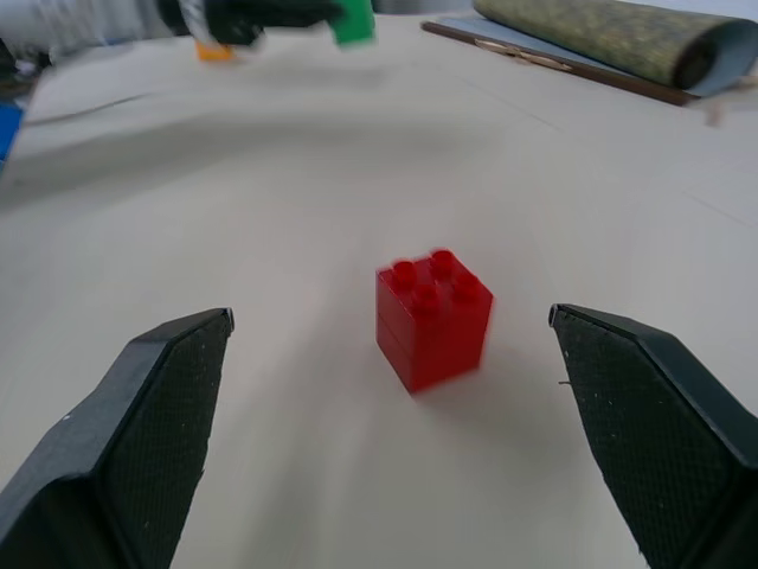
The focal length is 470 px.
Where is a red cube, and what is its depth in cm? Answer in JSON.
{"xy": [432, 305], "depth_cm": 15.3}
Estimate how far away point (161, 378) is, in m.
0.068
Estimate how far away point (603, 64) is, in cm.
51.2
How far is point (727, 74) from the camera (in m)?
0.447
